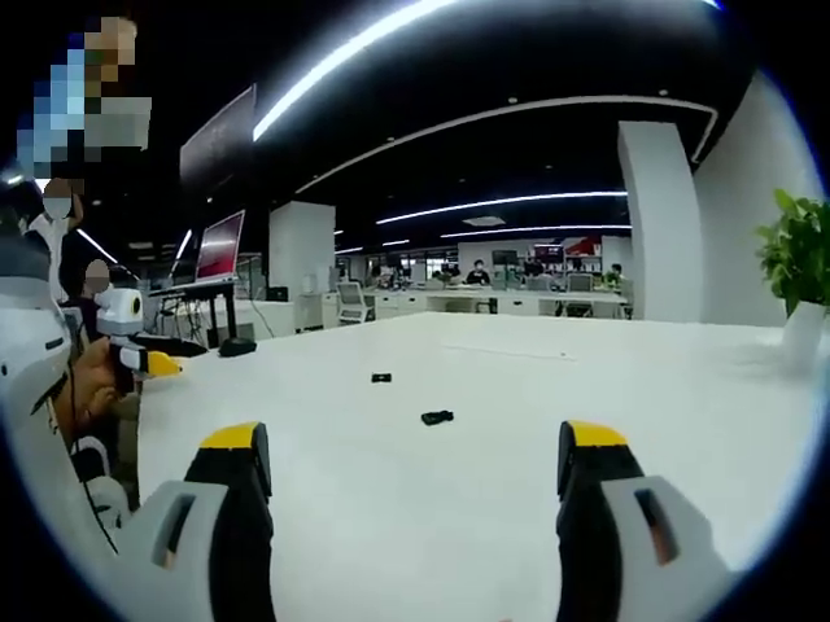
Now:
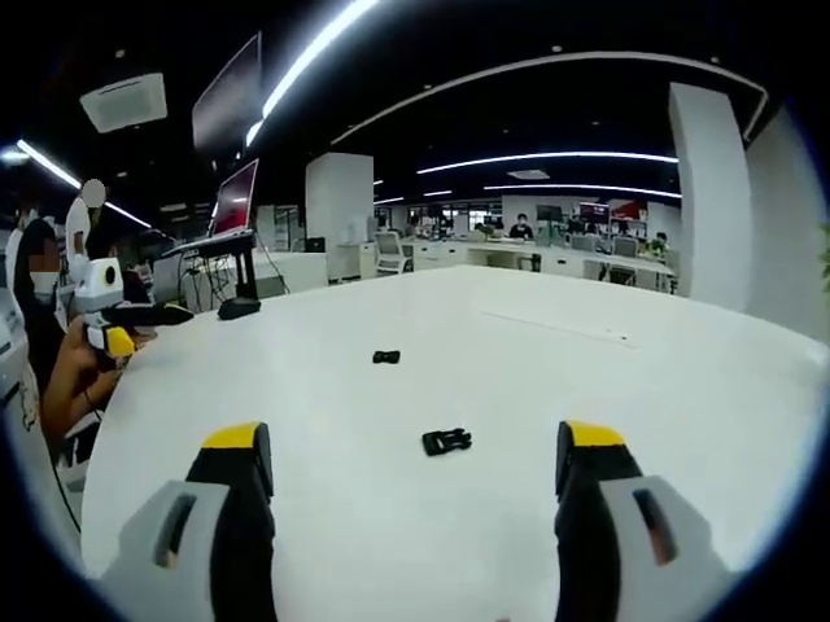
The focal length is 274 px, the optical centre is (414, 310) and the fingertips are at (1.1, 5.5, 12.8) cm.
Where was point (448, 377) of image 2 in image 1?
[429, 391]
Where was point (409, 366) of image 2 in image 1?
[399, 386]
